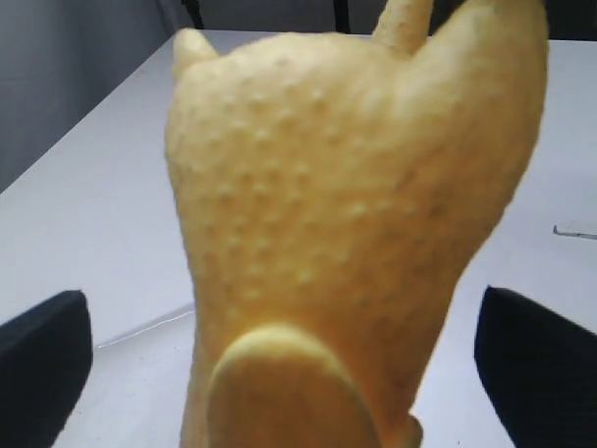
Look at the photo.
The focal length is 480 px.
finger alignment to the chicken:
Right: 0.3 inches; up: 2.0 inches
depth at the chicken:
3.1 inches
